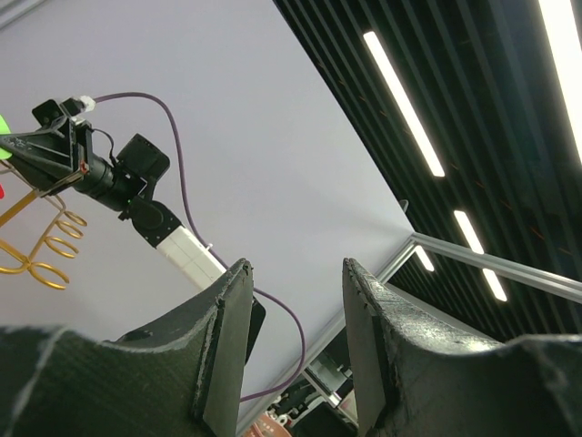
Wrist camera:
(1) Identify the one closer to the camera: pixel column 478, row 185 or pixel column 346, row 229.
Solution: Pixel column 346, row 229 is nearer the lens.
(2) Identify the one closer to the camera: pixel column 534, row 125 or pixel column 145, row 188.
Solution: Pixel column 145, row 188 is nearer the lens.
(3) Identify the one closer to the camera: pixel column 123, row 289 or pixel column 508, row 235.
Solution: Pixel column 123, row 289 is nearer the lens.
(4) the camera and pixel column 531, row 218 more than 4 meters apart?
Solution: No.
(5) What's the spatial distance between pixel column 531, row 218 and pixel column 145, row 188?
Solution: approx 2.74 meters
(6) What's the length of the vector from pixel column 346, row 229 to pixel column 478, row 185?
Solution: Estimated: 2.10 meters.
